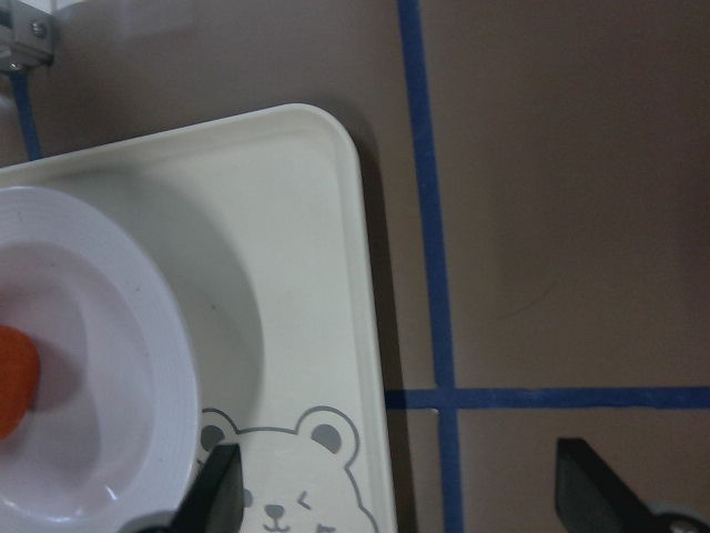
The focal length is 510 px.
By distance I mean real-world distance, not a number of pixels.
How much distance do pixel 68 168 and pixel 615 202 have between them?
291mm

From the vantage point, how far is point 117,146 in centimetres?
28.4

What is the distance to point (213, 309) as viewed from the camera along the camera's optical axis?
27.9 centimetres

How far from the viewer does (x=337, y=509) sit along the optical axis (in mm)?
266

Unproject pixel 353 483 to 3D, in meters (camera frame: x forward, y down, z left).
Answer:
(0.262, 0.113, 0.004)

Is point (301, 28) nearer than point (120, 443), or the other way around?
point (301, 28)

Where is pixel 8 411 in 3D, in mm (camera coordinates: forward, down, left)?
(301, 88, 209)

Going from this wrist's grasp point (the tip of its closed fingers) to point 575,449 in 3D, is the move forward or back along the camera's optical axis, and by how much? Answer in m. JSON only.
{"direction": "back", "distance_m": 0.023}

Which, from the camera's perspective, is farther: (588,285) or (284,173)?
(284,173)

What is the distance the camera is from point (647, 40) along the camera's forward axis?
207mm

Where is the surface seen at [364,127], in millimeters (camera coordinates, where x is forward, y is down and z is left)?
(246, -65, -1)

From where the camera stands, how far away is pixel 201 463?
11.38 inches

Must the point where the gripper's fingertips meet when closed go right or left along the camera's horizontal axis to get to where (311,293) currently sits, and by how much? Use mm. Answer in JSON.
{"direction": "left", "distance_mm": 36}

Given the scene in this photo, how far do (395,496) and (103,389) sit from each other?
0.601 ft

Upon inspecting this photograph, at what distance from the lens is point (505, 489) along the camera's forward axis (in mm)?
241

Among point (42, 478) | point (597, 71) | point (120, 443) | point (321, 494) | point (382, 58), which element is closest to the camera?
point (597, 71)

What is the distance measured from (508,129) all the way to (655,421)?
14.1 cm

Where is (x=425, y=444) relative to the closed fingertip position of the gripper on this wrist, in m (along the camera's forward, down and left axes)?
(0.091, 0.029, -0.020)

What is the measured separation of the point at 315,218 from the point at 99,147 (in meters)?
0.136

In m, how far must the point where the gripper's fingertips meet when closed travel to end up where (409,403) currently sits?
0.093

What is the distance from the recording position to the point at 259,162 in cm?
26.3

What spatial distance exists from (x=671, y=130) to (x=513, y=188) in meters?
0.065

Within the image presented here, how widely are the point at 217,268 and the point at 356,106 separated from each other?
0.112m

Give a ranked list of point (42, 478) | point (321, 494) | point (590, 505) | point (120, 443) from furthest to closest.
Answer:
1. point (42, 478)
2. point (120, 443)
3. point (321, 494)
4. point (590, 505)

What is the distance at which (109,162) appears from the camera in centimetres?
29.1

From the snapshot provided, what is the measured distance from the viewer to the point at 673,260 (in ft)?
0.693

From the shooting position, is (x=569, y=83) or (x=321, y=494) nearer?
(x=569, y=83)
